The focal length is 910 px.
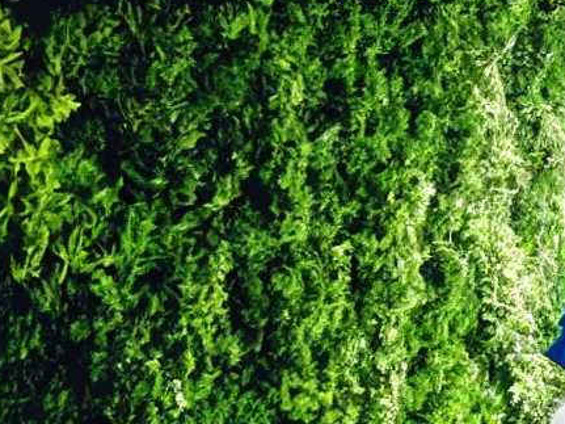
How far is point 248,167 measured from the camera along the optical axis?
139 inches

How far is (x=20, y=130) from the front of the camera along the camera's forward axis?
2.86 meters

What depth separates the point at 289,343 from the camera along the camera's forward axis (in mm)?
3797

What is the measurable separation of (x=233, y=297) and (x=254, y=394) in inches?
16.4

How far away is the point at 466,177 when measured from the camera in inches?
207

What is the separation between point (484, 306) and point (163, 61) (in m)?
3.64

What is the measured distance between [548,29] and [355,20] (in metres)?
3.95

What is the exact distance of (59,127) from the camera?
304cm

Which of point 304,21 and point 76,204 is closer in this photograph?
point 76,204

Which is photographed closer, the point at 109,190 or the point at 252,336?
the point at 109,190

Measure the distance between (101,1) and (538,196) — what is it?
576cm

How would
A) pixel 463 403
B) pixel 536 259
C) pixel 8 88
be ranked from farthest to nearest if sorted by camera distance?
pixel 536 259
pixel 463 403
pixel 8 88

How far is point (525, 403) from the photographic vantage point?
7.10m

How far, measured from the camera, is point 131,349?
10.4ft

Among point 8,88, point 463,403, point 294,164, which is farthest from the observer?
point 463,403

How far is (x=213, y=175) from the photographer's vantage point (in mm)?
3442

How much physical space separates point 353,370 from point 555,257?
209 inches

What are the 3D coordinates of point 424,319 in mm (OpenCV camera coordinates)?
(796, 605, 5076)

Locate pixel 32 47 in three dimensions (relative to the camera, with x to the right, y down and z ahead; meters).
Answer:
(-0.77, -0.51, 2.93)

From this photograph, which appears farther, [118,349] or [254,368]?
[254,368]

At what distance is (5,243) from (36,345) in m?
0.34

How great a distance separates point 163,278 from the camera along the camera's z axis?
3308 mm

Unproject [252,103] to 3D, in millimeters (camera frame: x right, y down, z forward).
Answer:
(-113, -415, 3522)
